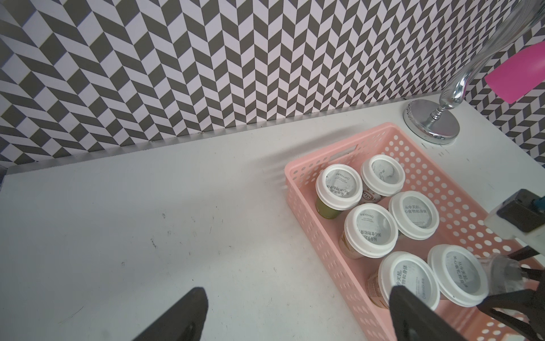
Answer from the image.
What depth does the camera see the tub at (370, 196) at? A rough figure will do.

33cm.

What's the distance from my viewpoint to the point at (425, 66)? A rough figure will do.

54cm.

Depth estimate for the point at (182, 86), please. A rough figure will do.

34cm.

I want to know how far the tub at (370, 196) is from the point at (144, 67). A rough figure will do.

42cm.

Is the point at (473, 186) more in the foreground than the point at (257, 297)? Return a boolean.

False

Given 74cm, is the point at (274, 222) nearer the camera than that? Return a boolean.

True

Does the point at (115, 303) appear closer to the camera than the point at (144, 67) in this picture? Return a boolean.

True

